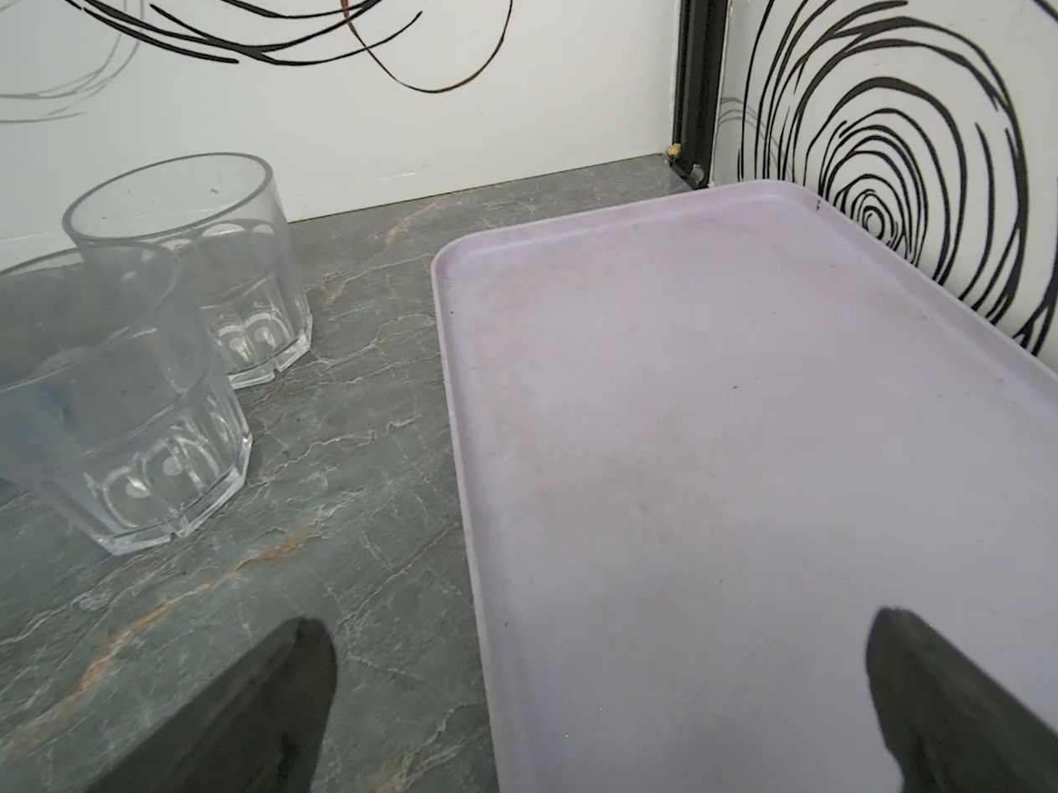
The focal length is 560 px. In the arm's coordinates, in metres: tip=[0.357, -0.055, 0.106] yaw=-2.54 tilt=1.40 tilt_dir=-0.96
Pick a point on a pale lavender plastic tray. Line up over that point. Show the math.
Pale lavender plastic tray: at (762, 447)
Going straight down, the gripper lands: below the image
Offset right in the image ≈ 0.071 m
Offset up in the image ≈ 0.123 m
Image right, in the arm's axes = (cos(yaw), sin(yaw)) = (cos(-2.54), sin(-2.54)) = (-0.824, -0.566)
Image up, in the arm's axes = (-sin(yaw), cos(yaw)) = (0.566, -0.824)
Move = offset right × image right + offset up × image up = 0.071 × (-0.824, -0.566) + 0.123 × (0.566, -0.824) = (0.011, -0.142) m
New position = tip + move = (0.357, -0.055) + (0.011, -0.142) = (0.368, -0.197) m
Length of the move = √(0.011² + (-0.142)²) = 0.142 m
Lined up before the move (within 0.02 m)? 0.142 ≥ 0.02, so no
